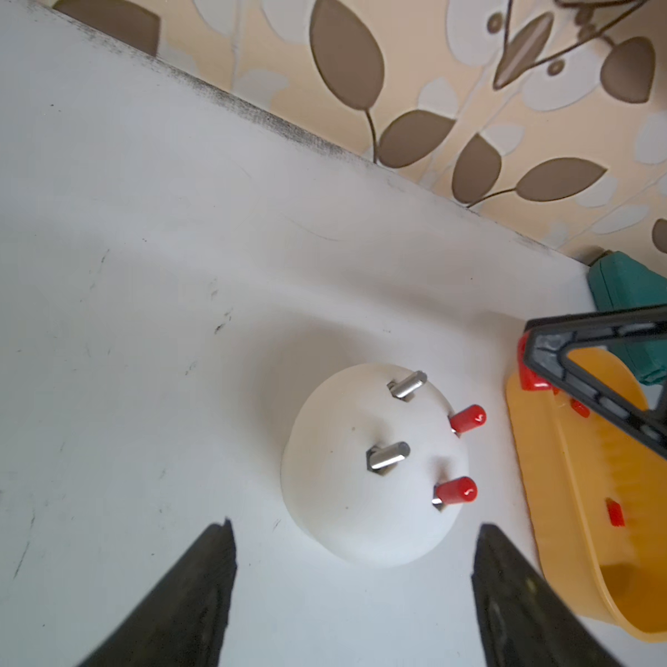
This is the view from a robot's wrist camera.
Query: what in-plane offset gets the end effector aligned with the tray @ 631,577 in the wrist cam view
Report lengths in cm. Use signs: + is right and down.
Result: (28.4, 29.5)
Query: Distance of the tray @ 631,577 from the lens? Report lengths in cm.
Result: 38.1
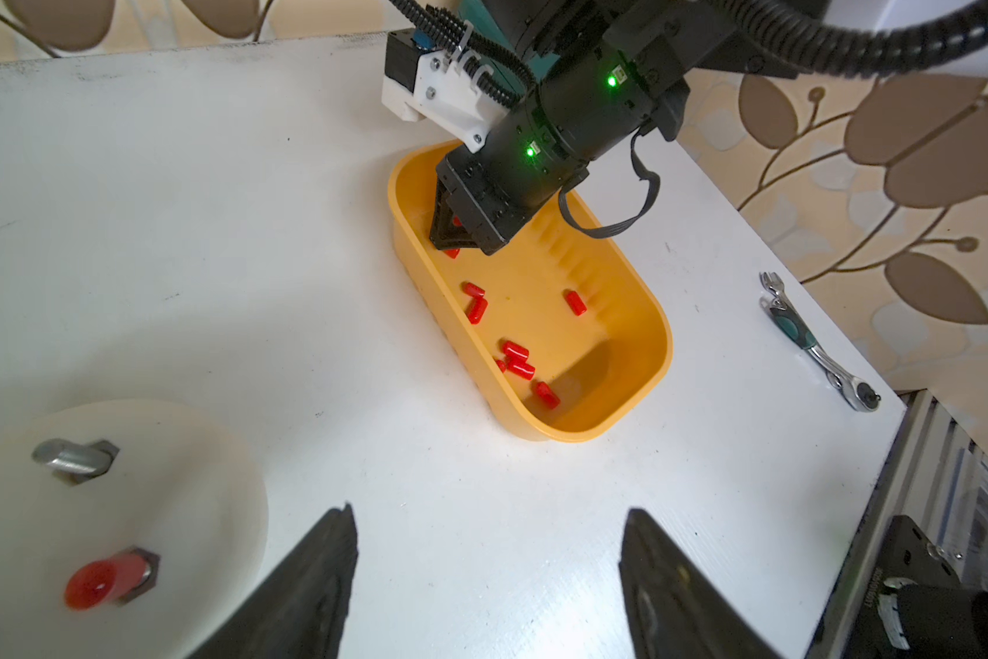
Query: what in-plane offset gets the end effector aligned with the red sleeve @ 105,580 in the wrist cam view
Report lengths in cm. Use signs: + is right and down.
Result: (-11.2, 3.0)
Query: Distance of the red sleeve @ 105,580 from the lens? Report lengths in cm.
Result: 11.4
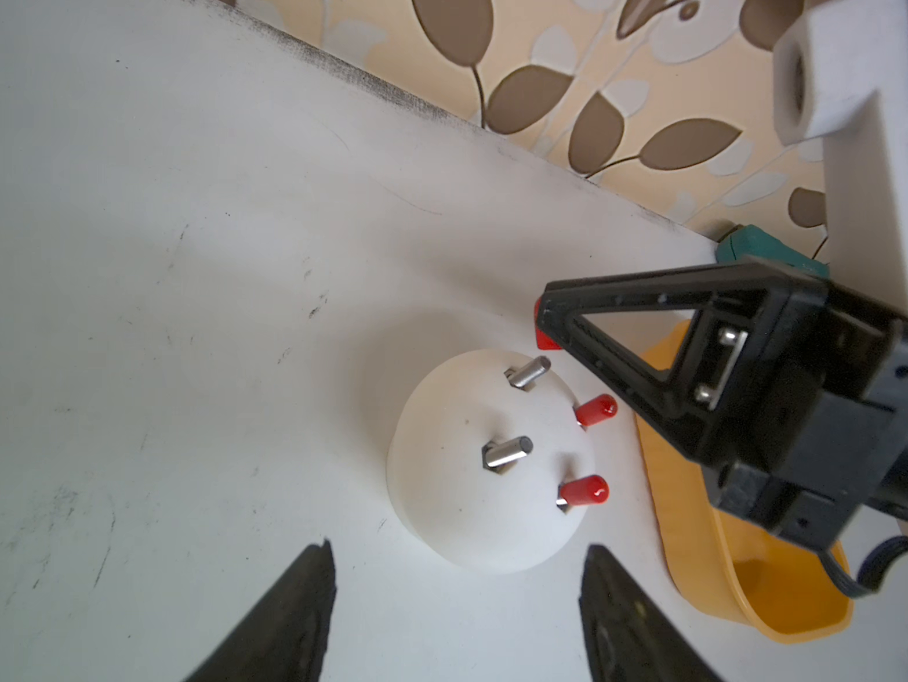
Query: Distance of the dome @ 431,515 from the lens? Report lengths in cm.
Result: 18.4
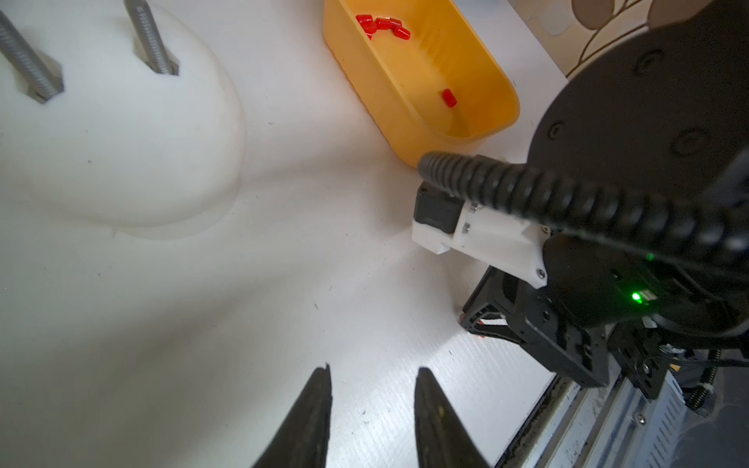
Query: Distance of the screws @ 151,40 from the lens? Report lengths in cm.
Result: 11.0
